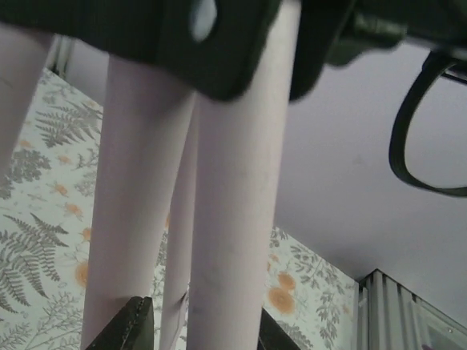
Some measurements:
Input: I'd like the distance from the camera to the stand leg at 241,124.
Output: Roughly 51 millimeters from the viewpoint.
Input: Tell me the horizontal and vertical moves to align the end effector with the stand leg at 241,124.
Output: 6 millimeters to the right and 59 millimeters up in the tool frame.
